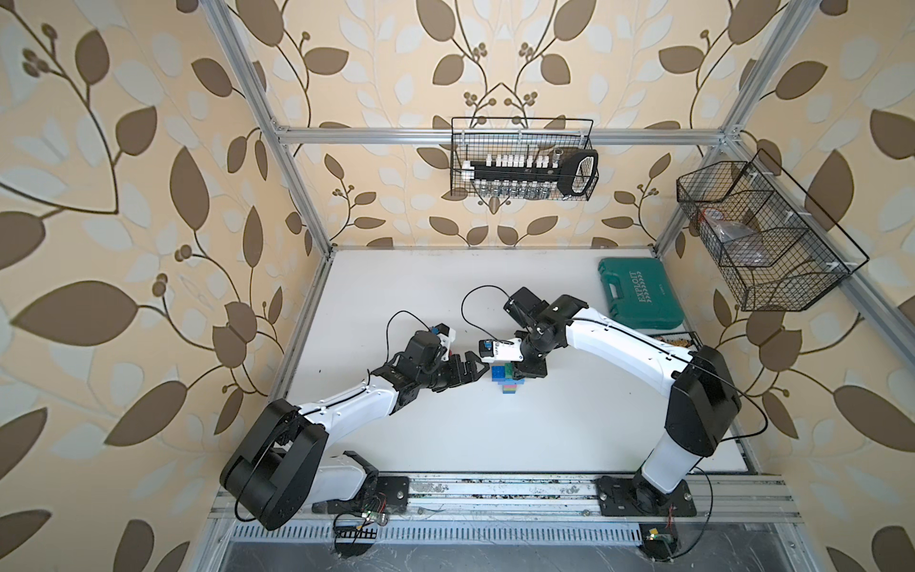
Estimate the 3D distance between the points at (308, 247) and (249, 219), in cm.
30.9
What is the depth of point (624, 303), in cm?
102.3
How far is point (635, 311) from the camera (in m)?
1.01
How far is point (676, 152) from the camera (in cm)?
98.9
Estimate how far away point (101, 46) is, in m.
0.53
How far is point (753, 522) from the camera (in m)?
0.76
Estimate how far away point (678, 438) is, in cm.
49.4
